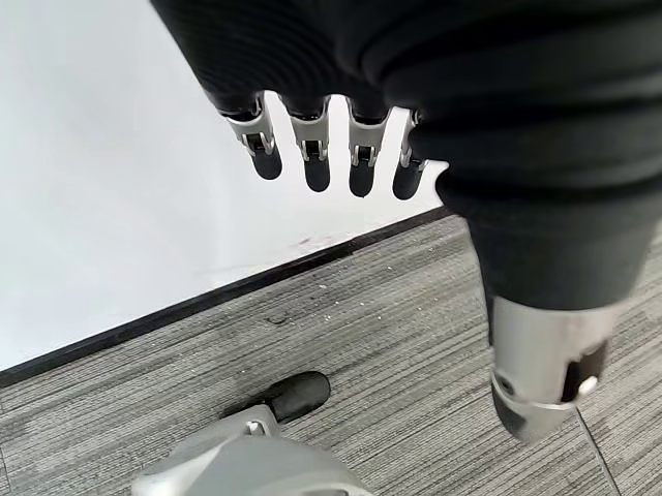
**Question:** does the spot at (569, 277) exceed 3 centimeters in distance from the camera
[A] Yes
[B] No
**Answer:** [A]

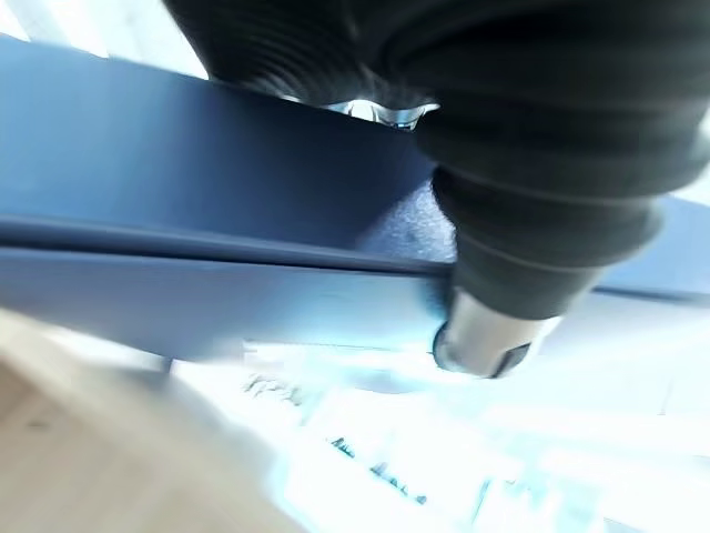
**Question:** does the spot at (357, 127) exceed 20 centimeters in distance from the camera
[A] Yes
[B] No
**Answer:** [B]

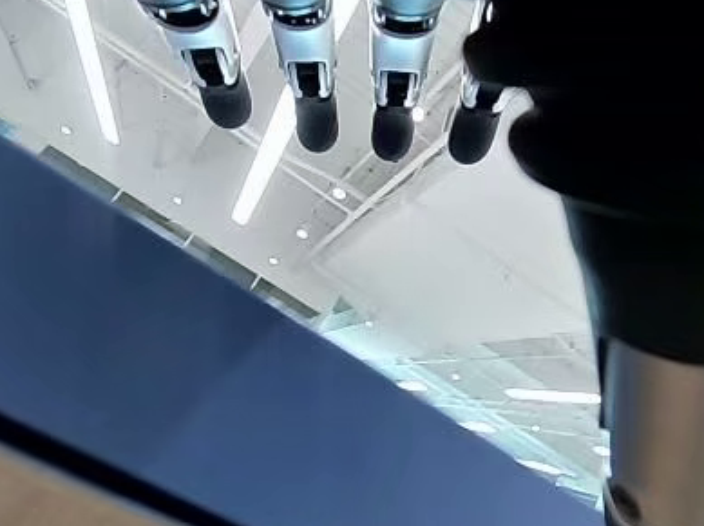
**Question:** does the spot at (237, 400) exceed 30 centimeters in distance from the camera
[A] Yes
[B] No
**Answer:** [B]

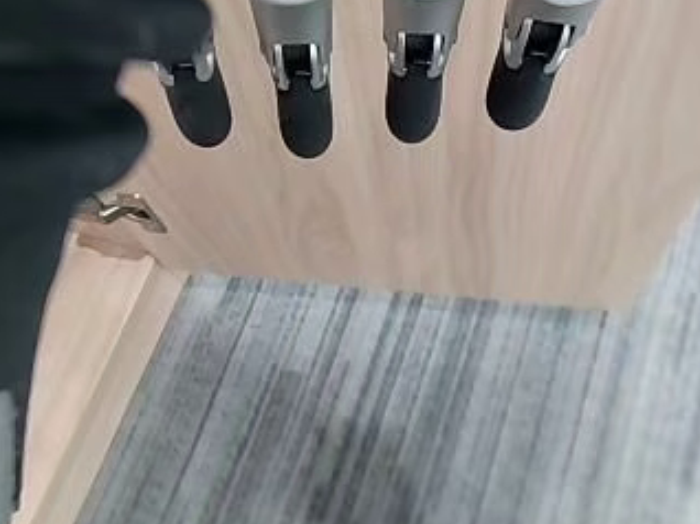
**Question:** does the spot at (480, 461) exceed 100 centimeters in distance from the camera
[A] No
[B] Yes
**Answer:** [A]

